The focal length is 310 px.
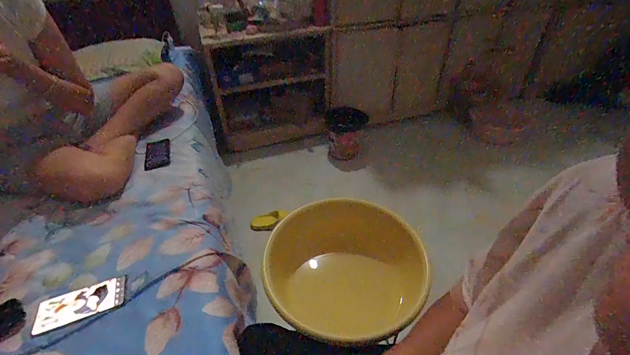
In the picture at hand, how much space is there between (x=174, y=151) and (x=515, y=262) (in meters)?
1.040

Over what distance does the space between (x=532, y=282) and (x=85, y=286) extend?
2.585 ft

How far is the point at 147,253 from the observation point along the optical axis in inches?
27.86

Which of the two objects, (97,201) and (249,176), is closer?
(97,201)

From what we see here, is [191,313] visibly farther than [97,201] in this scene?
No

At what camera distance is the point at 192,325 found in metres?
0.585

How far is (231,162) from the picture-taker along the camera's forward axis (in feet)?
4.737

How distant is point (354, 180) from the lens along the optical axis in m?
1.607

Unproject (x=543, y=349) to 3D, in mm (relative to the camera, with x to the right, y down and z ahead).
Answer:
(165, 124, 221)

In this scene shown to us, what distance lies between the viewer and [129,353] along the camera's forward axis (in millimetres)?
546

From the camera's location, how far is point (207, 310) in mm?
607

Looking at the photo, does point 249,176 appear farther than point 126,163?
Yes

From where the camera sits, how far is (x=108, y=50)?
3.682 feet

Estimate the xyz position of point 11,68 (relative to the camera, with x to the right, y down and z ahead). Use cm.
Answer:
(-82.6, -29.7, 83.4)

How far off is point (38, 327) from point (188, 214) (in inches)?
13.90

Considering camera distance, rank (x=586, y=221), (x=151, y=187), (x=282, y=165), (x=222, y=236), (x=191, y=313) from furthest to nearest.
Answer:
(x=282, y=165), (x=151, y=187), (x=222, y=236), (x=191, y=313), (x=586, y=221)

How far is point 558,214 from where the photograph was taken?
0.239m

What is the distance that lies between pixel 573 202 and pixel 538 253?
0.047m

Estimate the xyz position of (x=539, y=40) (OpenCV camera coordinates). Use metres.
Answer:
(0.255, -0.156, 0.349)

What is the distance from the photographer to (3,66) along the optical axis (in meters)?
0.824

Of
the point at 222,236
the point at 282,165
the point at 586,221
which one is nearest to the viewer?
the point at 586,221

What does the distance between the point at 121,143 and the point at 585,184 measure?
47.23 inches

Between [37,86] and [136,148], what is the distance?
0.300m
